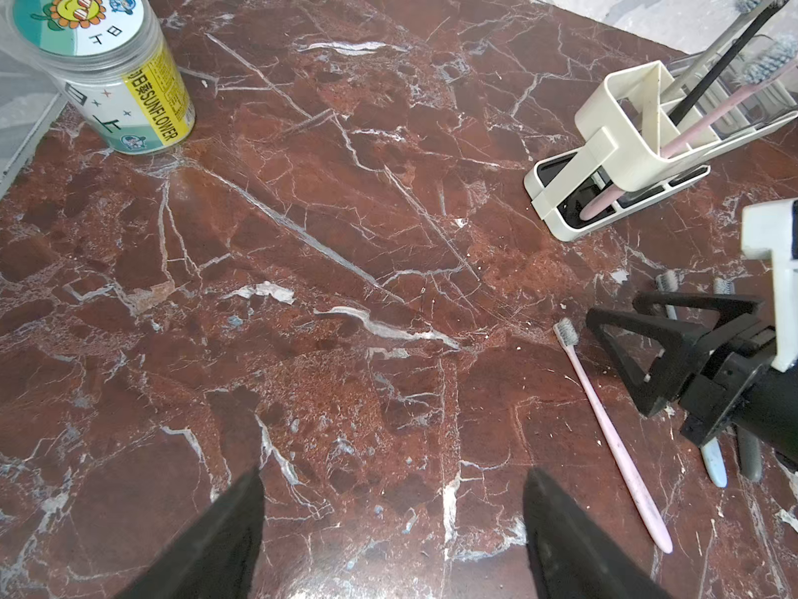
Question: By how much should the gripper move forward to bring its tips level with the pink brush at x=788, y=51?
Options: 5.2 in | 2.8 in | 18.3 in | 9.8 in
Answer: 5.2 in

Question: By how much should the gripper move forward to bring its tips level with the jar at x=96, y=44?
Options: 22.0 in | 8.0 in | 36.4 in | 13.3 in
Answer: 8.0 in

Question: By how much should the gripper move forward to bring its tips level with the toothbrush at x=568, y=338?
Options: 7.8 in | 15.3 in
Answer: 7.8 in

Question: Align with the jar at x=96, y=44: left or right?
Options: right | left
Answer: left

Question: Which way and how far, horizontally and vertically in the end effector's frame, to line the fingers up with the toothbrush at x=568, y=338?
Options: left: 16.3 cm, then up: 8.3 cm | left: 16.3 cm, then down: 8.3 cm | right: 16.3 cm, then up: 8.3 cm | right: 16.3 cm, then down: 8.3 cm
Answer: right: 16.3 cm, then down: 8.3 cm

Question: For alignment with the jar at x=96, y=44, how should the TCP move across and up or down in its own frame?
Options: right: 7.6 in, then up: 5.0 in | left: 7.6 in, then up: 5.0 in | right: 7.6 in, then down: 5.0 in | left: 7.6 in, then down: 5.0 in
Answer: left: 7.6 in, then up: 5.0 in

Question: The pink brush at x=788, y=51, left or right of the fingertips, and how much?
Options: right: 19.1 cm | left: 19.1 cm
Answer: right: 19.1 cm

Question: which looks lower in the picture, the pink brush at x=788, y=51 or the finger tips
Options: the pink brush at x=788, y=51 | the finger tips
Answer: the finger tips

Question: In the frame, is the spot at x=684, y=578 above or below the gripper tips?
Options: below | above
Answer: below

